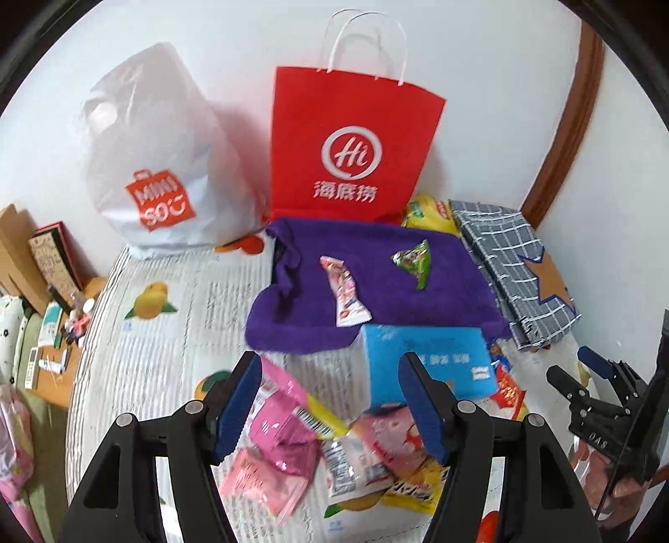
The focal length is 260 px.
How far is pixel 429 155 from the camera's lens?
441mm

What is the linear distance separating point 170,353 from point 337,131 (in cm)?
35.1

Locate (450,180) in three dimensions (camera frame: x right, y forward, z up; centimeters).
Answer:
(27.1, 49.2, 24.5)

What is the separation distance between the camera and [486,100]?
336 millimetres

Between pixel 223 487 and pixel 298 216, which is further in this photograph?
pixel 298 216

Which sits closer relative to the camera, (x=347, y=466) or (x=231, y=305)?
(x=347, y=466)

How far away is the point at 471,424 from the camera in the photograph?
62 mm

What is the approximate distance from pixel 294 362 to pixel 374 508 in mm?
183

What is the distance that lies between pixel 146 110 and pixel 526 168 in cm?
77.3

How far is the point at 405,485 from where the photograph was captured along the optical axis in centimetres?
18.1

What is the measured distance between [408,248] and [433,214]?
10.3 centimetres

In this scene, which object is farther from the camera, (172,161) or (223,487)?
(172,161)

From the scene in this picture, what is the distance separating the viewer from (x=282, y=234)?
37.0cm

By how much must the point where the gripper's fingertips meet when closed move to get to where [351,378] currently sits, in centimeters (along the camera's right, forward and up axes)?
(2.4, 14.4, -6.4)

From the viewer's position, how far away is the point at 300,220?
39.5 cm

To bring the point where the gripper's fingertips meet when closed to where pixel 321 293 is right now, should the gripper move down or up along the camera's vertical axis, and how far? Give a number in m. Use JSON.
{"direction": "up", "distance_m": 0.030}

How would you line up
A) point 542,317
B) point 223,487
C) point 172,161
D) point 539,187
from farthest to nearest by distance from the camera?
point 539,187 > point 542,317 > point 172,161 > point 223,487

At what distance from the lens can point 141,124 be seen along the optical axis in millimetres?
172

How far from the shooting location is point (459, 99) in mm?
341

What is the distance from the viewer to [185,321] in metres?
0.288

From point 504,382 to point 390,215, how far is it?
1.030 ft

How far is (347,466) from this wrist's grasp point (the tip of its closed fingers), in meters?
0.145

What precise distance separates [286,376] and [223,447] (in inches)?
6.01

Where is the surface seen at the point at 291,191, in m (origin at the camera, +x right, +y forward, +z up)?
(-0.058, 0.364, 0.147)

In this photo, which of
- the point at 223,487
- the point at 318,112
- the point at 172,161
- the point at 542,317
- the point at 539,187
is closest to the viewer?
the point at 223,487

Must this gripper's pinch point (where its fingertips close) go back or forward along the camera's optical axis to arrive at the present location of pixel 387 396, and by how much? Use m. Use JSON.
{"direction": "forward", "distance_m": 0.081}

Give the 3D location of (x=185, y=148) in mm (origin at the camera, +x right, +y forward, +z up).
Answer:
(-167, 230, 163)
